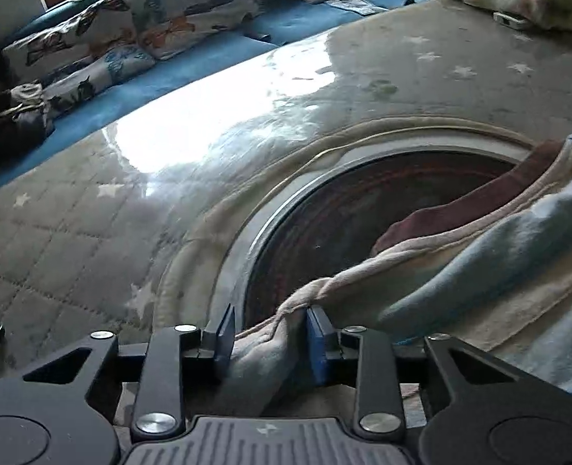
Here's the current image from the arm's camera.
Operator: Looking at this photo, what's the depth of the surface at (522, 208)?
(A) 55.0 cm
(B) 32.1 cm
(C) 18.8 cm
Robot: (C)
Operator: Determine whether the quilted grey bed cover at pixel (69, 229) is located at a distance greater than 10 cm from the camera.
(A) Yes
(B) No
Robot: (A)
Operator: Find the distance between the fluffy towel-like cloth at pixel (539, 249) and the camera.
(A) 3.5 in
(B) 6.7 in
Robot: (B)
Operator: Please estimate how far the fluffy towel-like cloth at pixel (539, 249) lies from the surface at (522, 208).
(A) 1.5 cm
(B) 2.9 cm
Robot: (B)
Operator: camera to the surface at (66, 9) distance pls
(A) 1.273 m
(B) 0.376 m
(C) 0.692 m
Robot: (A)
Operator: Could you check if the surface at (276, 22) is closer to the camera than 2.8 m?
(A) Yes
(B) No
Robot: (A)
